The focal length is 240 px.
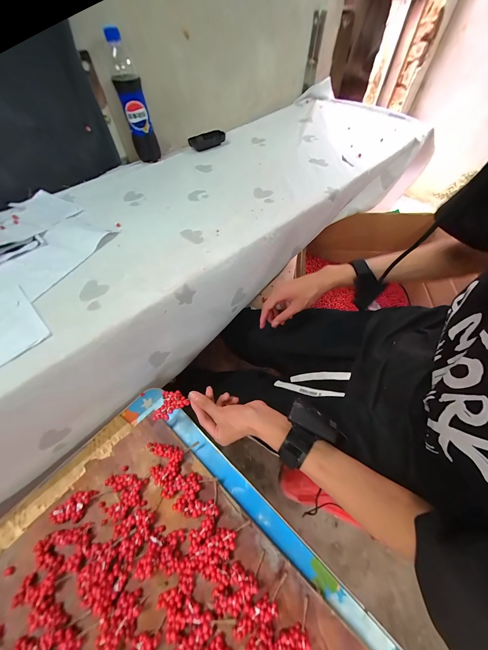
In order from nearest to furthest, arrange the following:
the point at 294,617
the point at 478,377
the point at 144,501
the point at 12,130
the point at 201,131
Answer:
the point at 478,377 < the point at 294,617 < the point at 144,501 < the point at 12,130 < the point at 201,131

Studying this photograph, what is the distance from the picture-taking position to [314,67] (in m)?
0.927

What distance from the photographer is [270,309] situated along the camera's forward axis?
0.472 metres

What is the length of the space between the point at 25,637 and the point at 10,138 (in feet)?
2.882

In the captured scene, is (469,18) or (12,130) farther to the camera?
(469,18)

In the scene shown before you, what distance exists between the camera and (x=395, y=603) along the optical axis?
67.5 centimetres

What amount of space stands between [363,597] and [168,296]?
0.974 m

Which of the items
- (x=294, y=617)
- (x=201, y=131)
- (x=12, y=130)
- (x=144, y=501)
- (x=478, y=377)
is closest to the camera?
(x=478, y=377)

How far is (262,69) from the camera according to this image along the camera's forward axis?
0.739m

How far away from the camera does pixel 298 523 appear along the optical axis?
0.770 m

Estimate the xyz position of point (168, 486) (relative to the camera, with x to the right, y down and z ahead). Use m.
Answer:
(-0.120, 0.257, 0.376)

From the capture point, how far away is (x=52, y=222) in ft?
1.614

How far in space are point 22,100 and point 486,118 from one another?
2218 millimetres

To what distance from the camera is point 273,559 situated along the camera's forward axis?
0.337 metres

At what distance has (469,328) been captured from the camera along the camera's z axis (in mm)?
242

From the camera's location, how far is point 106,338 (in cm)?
34.3

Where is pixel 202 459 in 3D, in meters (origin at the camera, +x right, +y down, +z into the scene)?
(-0.074, 0.239, 0.419)

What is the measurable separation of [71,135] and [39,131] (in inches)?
2.35

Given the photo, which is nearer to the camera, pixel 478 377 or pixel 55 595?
pixel 478 377

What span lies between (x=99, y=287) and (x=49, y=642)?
465mm

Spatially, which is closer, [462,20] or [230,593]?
[230,593]

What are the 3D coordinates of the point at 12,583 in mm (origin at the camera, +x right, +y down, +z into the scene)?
(-323, 361, 329)

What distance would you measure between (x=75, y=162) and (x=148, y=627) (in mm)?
917
